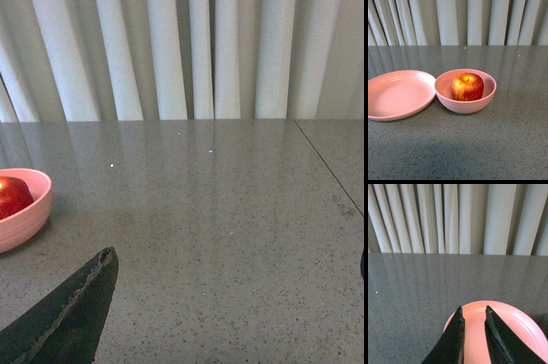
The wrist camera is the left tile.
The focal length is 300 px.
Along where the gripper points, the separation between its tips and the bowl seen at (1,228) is 152 mm.
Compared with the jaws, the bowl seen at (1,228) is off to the left.
